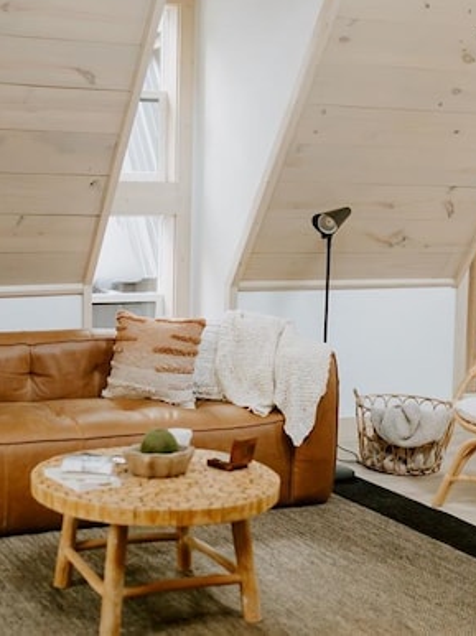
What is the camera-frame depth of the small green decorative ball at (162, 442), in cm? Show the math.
Opposite edges: (139, 447), (180, 447)
Physical size across the view: about 11.3 cm
Apparent size = 180 - 139 = 41 px
Focal length: about 1040 px
Depth = focal length * physical size / apparent size = 1040 * 11.3 / 41 = 286.6 cm
